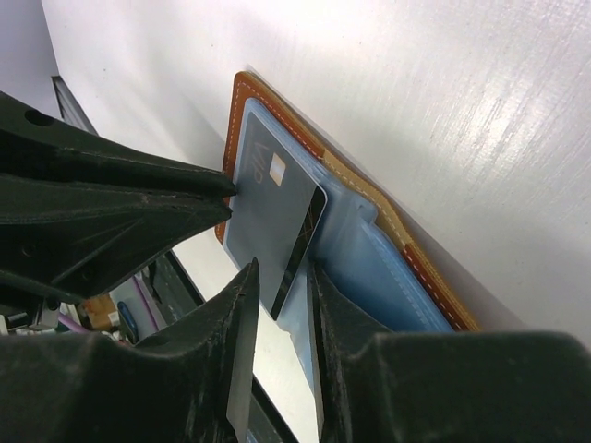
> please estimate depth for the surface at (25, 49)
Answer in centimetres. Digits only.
52.3
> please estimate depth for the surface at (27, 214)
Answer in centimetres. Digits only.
12.4
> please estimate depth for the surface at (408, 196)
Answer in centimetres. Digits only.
10.7
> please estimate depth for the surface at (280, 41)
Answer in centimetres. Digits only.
13.0
